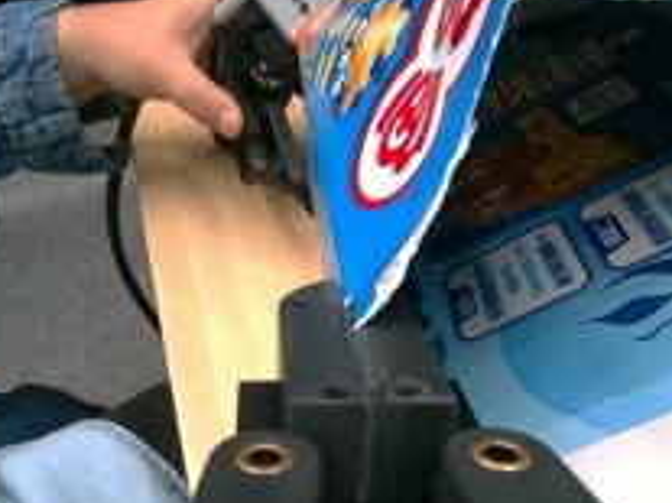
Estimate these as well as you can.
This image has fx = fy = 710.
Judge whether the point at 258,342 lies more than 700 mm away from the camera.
no
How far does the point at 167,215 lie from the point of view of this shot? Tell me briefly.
Somewhere near 439 mm.
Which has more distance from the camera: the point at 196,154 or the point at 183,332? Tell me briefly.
The point at 196,154 lies farther out.
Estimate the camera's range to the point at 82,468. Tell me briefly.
I'd say 371 mm.
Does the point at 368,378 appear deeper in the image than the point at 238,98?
no
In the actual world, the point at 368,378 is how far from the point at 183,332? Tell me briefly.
About 296 mm, straight-line.
